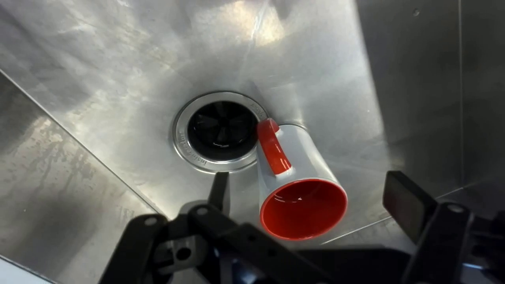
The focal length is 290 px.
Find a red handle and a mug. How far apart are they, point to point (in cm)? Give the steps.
Red handle: pixel (267, 128), depth ~ 27.4 cm
Mug: pixel (302, 193), depth ~ 33.0 cm
Gap in the image plane ~ 8.3 cm
Depth gap = 33.0 - 27.4 = 5.6 cm
Distance = sqrt(gap in the image plane**2 + depth gap**2) = sqrt(8.3**2 + 5.6**2) = 10.0 cm
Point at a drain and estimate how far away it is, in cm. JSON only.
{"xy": [214, 127], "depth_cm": 37.4}
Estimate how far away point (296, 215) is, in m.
0.32
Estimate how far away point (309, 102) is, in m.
0.34
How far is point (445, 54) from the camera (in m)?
0.32
